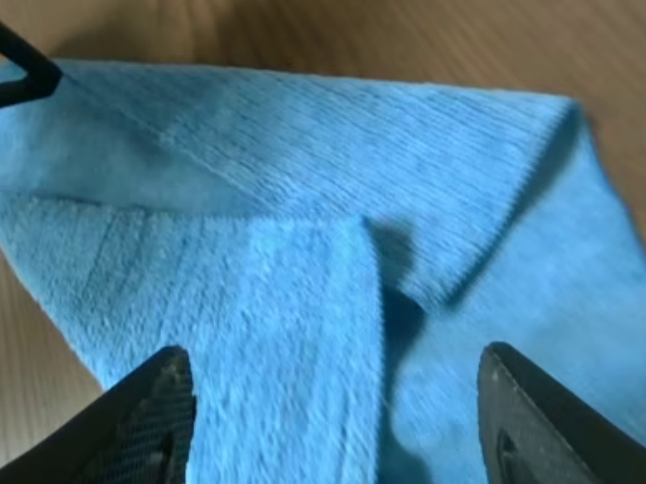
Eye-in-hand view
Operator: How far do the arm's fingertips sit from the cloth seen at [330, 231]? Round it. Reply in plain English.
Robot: Straight-line range from the fingertips to the cloth seen at [330, 231]: 0.13 meters.
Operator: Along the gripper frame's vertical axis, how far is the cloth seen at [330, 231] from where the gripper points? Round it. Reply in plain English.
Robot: For the arm to point straight at the cloth seen at [330, 231], its up/down shift in the gripper frame is 0.04 meters down.
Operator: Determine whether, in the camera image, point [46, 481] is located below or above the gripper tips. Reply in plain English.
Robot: In the camera image, point [46, 481] is below the gripper tips.
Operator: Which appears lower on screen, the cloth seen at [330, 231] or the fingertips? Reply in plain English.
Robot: The fingertips are lower in the picture.
